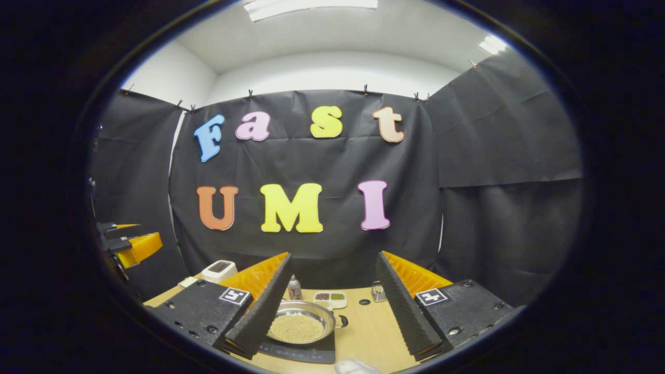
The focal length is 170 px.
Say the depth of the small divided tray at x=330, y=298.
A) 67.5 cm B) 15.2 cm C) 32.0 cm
A) 67.5 cm
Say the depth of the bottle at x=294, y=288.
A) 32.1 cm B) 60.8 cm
B) 60.8 cm
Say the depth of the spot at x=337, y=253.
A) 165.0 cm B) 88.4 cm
B) 88.4 cm
